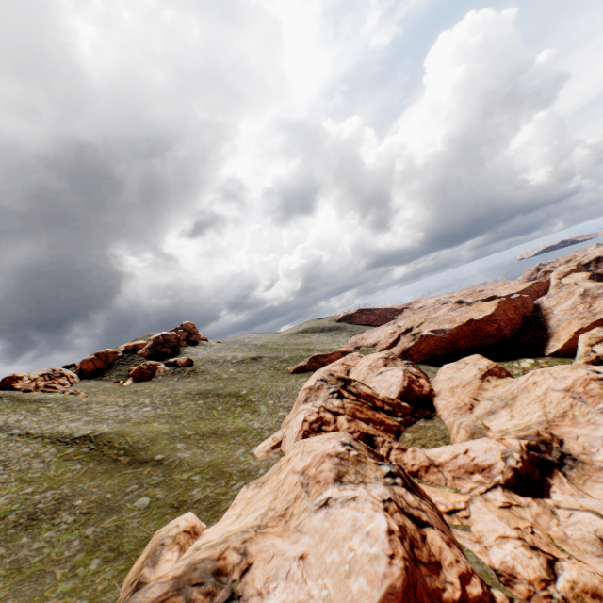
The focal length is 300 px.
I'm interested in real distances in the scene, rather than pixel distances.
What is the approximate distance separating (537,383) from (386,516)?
28374 millimetres

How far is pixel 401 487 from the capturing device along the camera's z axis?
19.1 m

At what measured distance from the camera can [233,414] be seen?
44375 mm

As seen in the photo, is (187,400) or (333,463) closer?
(333,463)

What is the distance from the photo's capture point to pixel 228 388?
54.9m

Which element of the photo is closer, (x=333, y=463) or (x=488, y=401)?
(x=333, y=463)

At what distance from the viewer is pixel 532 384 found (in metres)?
34.1

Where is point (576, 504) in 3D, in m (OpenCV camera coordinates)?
(18.87, 13.95, 20.72)

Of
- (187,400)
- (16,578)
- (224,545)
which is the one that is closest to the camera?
(224,545)

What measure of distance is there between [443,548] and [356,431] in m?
15.3

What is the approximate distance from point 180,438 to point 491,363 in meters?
44.7

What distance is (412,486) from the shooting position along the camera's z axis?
2056 cm

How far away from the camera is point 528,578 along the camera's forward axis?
1659 centimetres

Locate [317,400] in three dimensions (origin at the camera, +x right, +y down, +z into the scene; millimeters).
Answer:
(1839, 11755, 35656)

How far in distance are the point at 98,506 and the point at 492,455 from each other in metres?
33.7

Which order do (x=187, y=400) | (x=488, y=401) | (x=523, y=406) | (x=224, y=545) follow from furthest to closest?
1. (x=187, y=400)
2. (x=488, y=401)
3. (x=523, y=406)
4. (x=224, y=545)

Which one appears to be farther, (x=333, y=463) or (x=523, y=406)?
(x=523, y=406)

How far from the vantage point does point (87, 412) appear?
4384cm

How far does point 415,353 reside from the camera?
62375 mm

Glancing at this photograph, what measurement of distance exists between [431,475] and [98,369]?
2793 inches

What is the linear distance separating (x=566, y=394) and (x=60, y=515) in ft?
154

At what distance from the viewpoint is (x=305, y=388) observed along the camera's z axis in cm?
3866

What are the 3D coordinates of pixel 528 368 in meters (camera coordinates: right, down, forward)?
(38.00, 11.30, 50.56)
